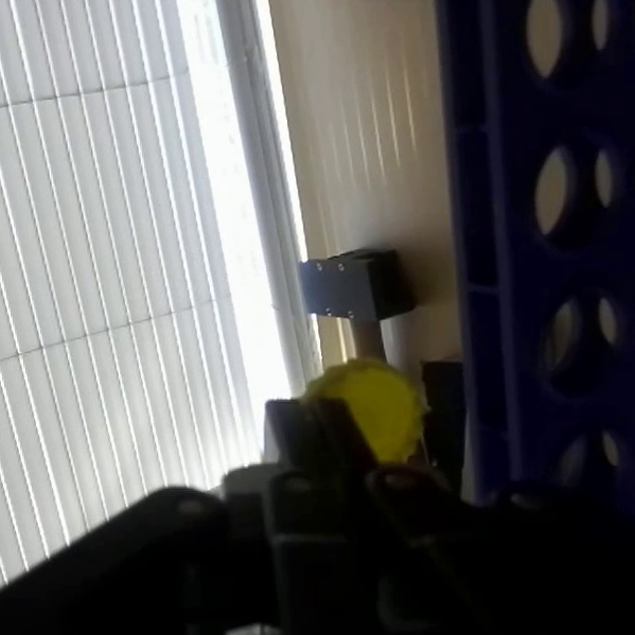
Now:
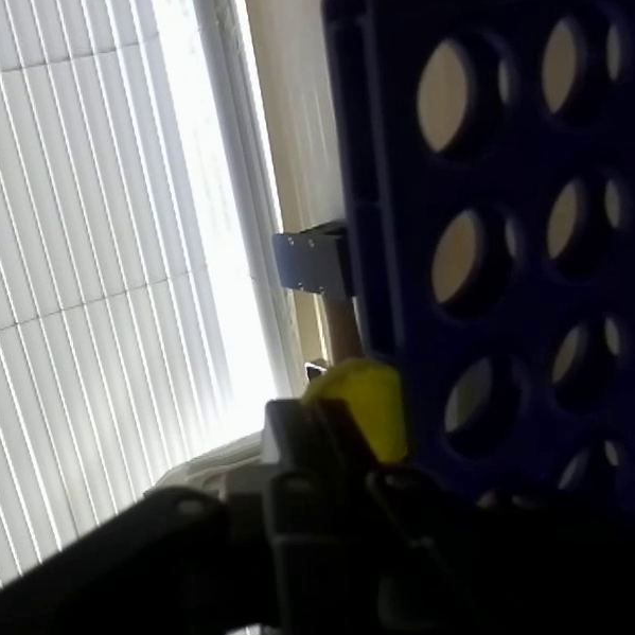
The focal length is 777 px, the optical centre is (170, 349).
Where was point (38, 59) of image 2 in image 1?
[73, 89]
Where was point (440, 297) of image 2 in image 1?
[543, 228]
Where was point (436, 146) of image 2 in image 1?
[542, 72]
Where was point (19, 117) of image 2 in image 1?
[52, 144]
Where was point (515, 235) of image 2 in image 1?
[610, 171]
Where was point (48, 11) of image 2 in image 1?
[83, 43]
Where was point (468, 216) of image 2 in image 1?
[560, 155]
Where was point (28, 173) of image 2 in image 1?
[58, 198]
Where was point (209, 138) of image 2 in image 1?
[235, 170]
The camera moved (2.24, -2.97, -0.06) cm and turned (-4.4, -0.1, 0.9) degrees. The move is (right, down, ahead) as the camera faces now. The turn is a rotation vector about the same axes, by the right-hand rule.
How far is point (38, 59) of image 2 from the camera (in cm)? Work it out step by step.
Match in image 1: (73, 89)
Lens distortion: small
Without the rotation = (73, 89) rotated by (4.4, 0.1, -0.9) degrees = (67, 22)
Parallax in y = 22 - 59 = -37 px
Pixels from centre = 22 - 349 = -327 px
Depth = (focal length × move down - pixels from centre × move ahead) / parallax = (777 × (-2.97) - (-327) × (-0.06)) / (-37) = (-2307.69 - 19.62) / (-37) = -2327.31 / (-37) = 62.9 cm
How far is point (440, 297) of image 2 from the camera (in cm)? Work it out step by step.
Match in image 1: (543, 228)
Lens distortion: small
Without the rotation = (543, 228) rotated by (4.4, 0.1, -0.9) degrees = (548, 160)
Parallax in y = 160 - 297 = -137 px
Pixels from centre = 160 - 349 = -189 px
Depth = (focal length × move down - pixels from centre × move ahead) / parallax = (777 × (-2.97) - (-189) × (-0.06)) / (-137) = (-2307.69 - 11.34) / (-137) = -2319.03 / (-137) = 16.9 cm
